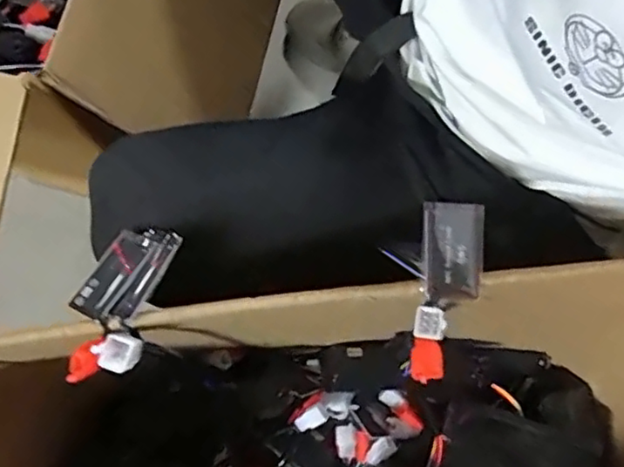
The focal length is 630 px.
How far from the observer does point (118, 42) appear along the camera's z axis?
53.4cm

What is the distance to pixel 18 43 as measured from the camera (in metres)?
0.729

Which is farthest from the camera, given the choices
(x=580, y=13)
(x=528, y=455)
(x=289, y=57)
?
(x=289, y=57)

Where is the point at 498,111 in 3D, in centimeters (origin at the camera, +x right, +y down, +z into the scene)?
(11.6, -7.6, 39.3)

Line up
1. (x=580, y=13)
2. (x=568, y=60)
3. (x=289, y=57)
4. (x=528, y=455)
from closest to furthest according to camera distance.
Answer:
1. (x=580, y=13)
2. (x=568, y=60)
3. (x=528, y=455)
4. (x=289, y=57)

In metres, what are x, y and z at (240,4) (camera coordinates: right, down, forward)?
(-0.072, -0.233, 0.643)

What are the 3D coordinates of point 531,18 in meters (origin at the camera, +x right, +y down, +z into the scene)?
(0.104, -0.102, 0.299)

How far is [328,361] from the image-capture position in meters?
0.715

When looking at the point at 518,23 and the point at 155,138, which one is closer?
the point at 518,23

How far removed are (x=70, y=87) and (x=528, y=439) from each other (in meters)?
0.562

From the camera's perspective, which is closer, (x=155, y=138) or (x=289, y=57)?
(x=155, y=138)

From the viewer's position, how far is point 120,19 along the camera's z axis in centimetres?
53.3

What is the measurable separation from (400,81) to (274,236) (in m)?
0.188

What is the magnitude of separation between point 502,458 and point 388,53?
1.428 feet

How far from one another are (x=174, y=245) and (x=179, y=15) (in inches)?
12.34

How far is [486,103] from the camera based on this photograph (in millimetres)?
399

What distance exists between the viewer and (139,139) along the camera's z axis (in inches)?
16.54

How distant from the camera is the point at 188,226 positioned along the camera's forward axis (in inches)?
15.46

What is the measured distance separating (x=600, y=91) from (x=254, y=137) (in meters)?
0.247

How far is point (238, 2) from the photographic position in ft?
2.100

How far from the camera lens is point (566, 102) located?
31.0 centimetres

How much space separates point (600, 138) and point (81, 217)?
2.720 ft

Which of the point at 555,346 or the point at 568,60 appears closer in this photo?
the point at 568,60
